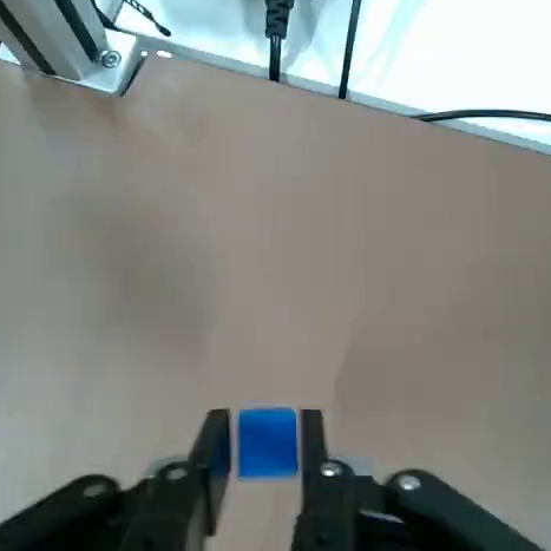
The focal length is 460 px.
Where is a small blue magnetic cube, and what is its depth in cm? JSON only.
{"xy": [266, 440], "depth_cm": 14.6}
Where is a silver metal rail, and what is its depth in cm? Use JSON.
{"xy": [57, 38], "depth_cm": 23.3}
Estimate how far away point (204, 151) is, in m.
0.259
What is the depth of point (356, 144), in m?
0.264
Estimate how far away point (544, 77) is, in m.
0.297
